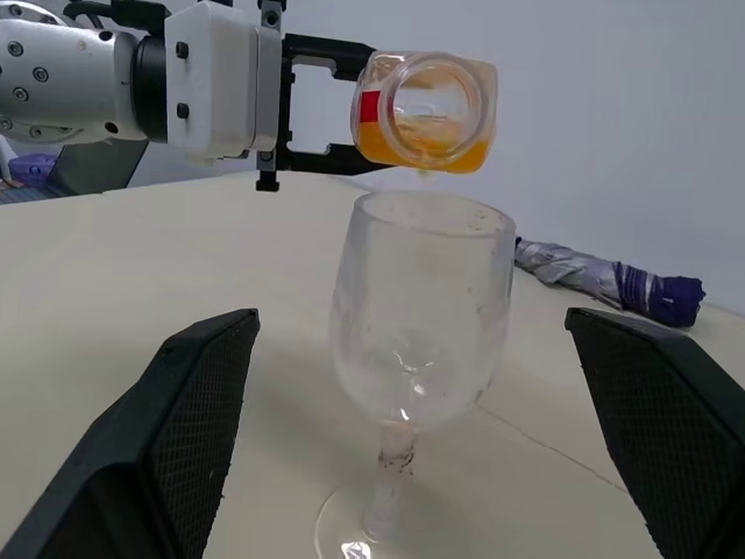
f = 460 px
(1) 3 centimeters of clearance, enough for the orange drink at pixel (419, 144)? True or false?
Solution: False.
